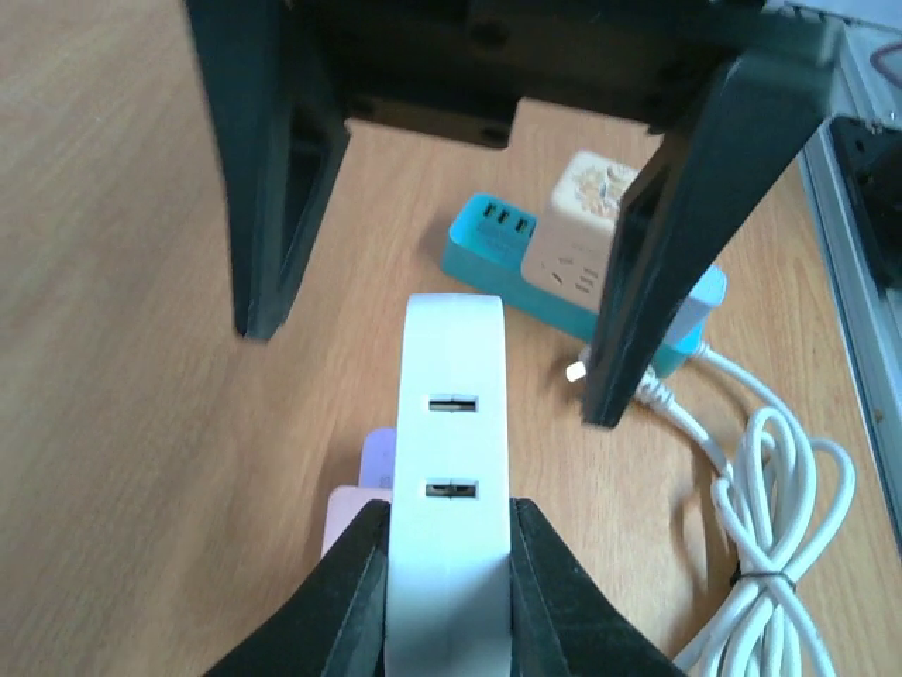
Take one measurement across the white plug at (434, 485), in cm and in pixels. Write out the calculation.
Actual size ≈ 1.6 cm
Opposite edges: (393, 485), (508, 485)
Size in pixels = 508 - 393 = 115 px
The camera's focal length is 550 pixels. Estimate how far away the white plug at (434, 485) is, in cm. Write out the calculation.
Depth = focal length * actual size / size in pixels = 550 * 1.6 / 115 = 7.7 cm
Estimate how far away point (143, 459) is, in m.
0.262
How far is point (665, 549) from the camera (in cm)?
27.9
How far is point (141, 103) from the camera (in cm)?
38.5
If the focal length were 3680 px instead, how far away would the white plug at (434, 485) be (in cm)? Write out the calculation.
Depth = focal length * actual size / size in pixels = 3680 * 1.6 / 115 = 51.2 cm
